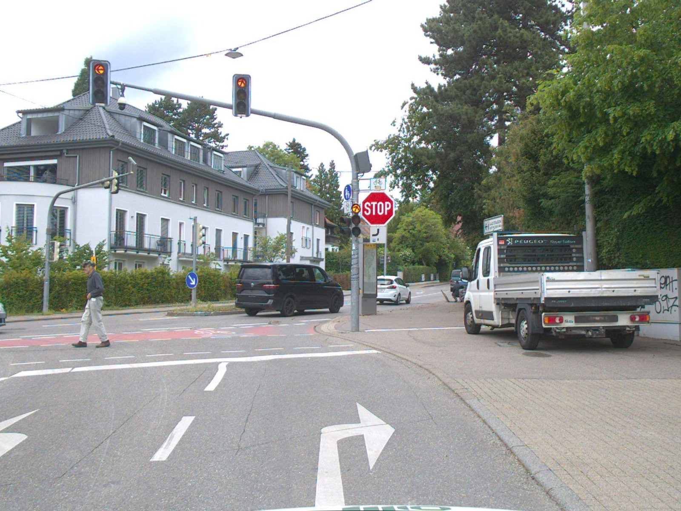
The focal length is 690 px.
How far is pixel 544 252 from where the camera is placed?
1449 cm

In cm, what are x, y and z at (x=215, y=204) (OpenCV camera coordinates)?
(-1014, -394, 5616)

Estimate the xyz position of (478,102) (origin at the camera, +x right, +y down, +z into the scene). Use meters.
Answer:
(5.71, -6.03, 28.22)

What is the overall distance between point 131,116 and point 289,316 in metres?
29.1

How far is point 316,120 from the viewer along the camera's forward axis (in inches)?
705

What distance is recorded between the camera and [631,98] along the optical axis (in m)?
12.8

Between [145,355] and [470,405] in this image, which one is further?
[145,355]

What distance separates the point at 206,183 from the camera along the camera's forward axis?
54.7m

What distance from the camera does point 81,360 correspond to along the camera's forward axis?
11.7 meters

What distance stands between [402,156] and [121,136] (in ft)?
76.5

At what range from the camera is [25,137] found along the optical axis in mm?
46390

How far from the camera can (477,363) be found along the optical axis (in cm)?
1061

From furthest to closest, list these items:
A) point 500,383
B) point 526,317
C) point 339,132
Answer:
point 339,132 > point 526,317 > point 500,383

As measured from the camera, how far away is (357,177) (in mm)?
18058

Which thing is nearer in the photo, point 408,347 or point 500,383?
point 500,383

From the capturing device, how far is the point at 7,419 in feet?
22.8

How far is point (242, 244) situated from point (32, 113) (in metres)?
19.9

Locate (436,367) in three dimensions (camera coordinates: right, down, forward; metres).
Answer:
(1.43, 1.58, 10.16)

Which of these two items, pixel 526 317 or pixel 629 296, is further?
pixel 526 317

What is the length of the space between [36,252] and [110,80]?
26.1 m

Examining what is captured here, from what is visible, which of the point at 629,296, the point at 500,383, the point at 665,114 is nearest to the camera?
the point at 500,383

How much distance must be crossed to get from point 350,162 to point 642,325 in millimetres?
8711

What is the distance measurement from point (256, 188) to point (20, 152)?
69.6 feet
